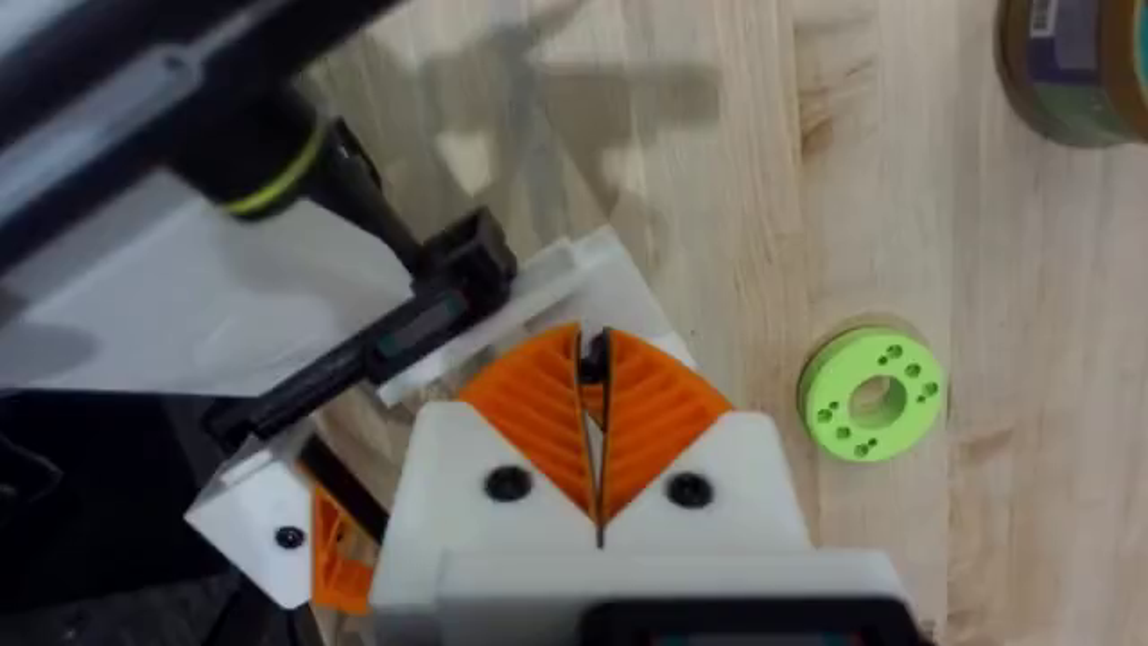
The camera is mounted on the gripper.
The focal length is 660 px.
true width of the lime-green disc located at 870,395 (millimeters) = 85
